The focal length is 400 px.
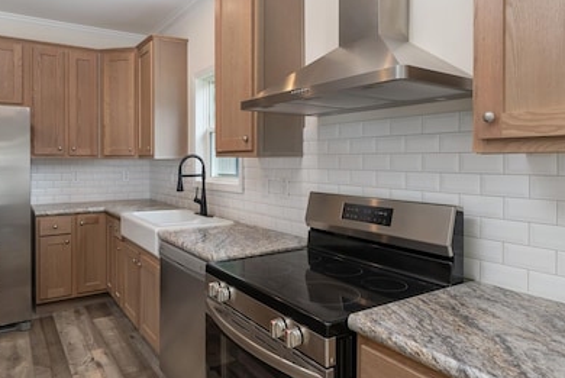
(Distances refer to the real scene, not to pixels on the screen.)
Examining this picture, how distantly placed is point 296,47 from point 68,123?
2.58 meters

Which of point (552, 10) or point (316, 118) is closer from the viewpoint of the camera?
point (552, 10)

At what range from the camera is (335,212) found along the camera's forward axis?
1.91 m

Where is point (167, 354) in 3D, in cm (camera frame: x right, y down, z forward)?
(-67, 94, 231)

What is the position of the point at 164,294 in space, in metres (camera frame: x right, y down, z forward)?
(-0.68, 0.60, 2.29)

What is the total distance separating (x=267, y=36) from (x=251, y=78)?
253mm

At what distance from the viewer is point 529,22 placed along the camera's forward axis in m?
1.07

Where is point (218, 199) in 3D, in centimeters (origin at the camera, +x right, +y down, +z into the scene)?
(-52, 7, 313)

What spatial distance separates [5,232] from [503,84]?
340 centimetres

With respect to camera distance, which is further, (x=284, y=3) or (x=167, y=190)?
(x=167, y=190)

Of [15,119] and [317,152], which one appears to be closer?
[317,152]

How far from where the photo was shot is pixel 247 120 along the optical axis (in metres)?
2.15

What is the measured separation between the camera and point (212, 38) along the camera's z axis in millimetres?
3144

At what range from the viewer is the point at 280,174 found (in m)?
2.46

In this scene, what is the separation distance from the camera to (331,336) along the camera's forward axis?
1.17 metres

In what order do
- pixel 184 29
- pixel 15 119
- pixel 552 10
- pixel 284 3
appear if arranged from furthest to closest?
pixel 184 29, pixel 15 119, pixel 284 3, pixel 552 10

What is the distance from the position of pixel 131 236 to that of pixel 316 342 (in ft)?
6.70

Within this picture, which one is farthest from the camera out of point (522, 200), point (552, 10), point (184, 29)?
point (184, 29)

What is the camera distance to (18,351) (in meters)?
2.76

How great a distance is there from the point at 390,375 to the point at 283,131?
1.42 meters

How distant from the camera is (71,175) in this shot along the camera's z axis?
4.04m

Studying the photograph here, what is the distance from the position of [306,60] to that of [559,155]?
1309mm

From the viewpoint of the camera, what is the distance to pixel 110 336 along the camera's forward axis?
9.95 ft
